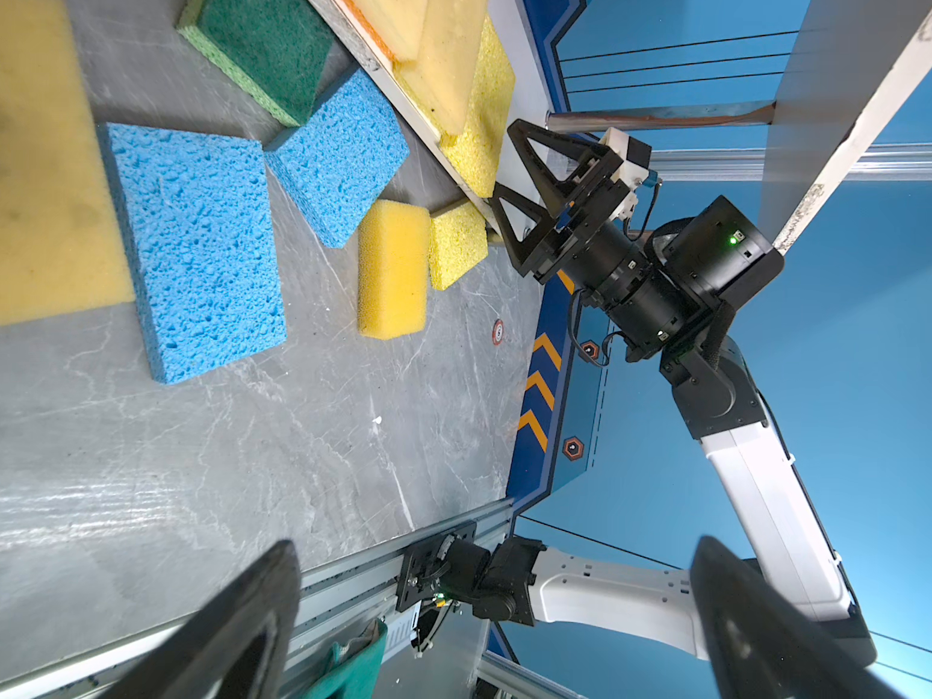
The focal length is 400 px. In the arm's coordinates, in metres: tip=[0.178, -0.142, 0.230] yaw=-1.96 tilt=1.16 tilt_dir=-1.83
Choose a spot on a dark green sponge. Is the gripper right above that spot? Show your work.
Dark green sponge: pixel (248, 20)
Going straight down, the gripper lands at: (26, 381)
Offset right in the picture ≈ 0.125 m
Offset up in the picture ≈ 0.155 m
Picture right, in the arm's axes = (cos(yaw), sin(yaw)) = (cos(-1.96), sin(-1.96)) = (-0.379, -0.925)
Picture up, in the arm's axes = (-sin(yaw), cos(yaw)) = (0.925, -0.379)
Move = offset right * picture right + offset up * picture up = 0.125 * (-0.379, -0.925) + 0.155 * (0.925, -0.379) = (0.096, -0.174) m
Target = tip + move = (0.178, -0.142) + (0.096, -0.174) = (0.274, -0.316) m
Length of the move = sqrt(0.096^2 + (-0.174)^2) = 0.199 m
Lined up (within 0.02 m)? 0.199 >= 0.02, so no
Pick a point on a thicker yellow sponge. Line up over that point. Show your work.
Thicker yellow sponge: pixel (473, 148)
Going straight down, the gripper lands at: (26, 381)
Offset right in the picture ≈ 0.274 m
Offset up in the picture ≈ 0.098 m
Picture right, in the arm's axes = (cos(yaw), sin(yaw)) = (cos(-1.96), sin(-1.96)) = (-0.379, -0.925)
Picture up, in the arm's axes = (-sin(yaw), cos(yaw)) = (0.925, -0.379)
Move = offset right * picture right + offset up * picture up = 0.274 * (-0.379, -0.925) + 0.098 * (0.925, -0.379) = (-0.013, -0.291) m
Target = tip + move = (0.178, -0.142) + (-0.013, -0.291) = (0.165, -0.433) m
Length of the move = sqrt((-0.013)^2 + (-0.291)^2) = 0.291 m
Lined up before the move (within 0.02 m)? 0.291 >= 0.02, so no
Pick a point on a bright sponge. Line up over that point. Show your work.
Bright sponge: pixel (188, 183)
Going straight down, the gripper lands at: (26, 381)
Offset right in the picture ≈ 0.077 m
Offset up in the picture ≈ 0.076 m
Picture right, in the arm's axes = (cos(yaw), sin(yaw)) = (cos(-1.96), sin(-1.96)) = (-0.379, -0.925)
Picture up, in the arm's axes = (-sin(yaw), cos(yaw)) = (0.925, -0.379)
Move = offset right * picture right + offset up * picture up = 0.077 * (-0.379, -0.925) + 0.076 * (0.925, -0.379) = (0.041, -0.100) m
Target = tip + move = (0.178, -0.142) + (0.041, -0.100) = (0.219, -0.242) m
Length of the move = sqrt(0.041^2 + (-0.100)^2) = 0.108 m
Lined up before the move (within 0.02 m)? 0.108 >= 0.02, so no
